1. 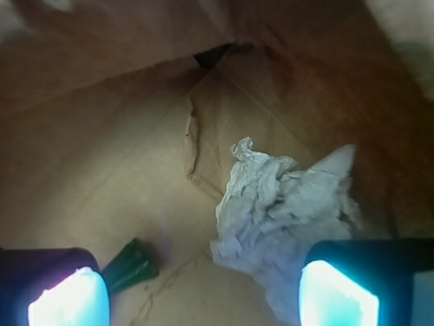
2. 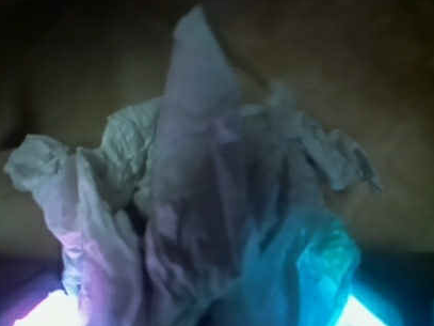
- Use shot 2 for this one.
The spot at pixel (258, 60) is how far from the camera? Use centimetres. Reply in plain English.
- Its depth is about 7.7 cm.
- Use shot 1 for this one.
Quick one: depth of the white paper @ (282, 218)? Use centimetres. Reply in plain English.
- Roughly 9.4 cm.
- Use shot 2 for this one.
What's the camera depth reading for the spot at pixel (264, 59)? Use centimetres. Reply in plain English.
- Depth: 7.7 cm.
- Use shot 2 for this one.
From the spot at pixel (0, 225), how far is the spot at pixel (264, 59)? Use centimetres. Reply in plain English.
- Somewhere around 6.9 cm.
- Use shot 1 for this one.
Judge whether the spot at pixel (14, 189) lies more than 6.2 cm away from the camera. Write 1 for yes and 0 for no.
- 1
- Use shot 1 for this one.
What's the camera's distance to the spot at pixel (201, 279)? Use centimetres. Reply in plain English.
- Maybe 13.1 cm.
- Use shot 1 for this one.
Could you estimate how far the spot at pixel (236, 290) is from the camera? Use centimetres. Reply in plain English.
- 13.2 cm or so.
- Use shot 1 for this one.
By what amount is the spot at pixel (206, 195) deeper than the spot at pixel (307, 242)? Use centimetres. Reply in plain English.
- Just about 4.3 cm.
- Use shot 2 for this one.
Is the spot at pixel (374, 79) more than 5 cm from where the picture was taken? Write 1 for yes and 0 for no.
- 1
